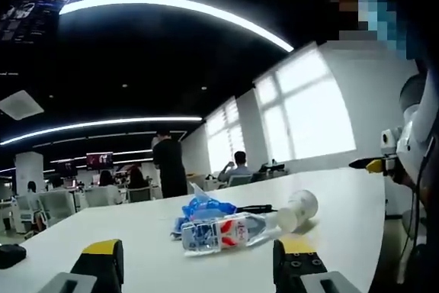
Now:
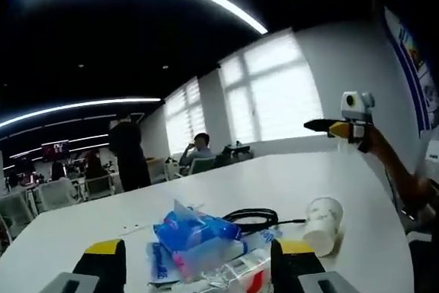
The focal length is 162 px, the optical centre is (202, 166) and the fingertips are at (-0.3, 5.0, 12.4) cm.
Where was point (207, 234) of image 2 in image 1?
[212, 206]
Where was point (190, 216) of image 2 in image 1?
[205, 198]
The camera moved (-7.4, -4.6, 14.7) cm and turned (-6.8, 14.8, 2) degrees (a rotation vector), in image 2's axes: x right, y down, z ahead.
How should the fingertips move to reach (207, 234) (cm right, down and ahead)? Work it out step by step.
Same point in image 1: (212, 206)
Lens distortion: too large to triangulate
Depth by eye ≈ 20.6 cm
Right of the camera ≈ 0.7 cm
Down from the camera ≈ 9.3 cm
From the fingertips = (right, down, depth) - fingertips = (0.7, 9.3, 20.6) - (-0.3, 5.0, 12.4) = (1.0, 4.3, 8.2) cm
Between the fingers? no
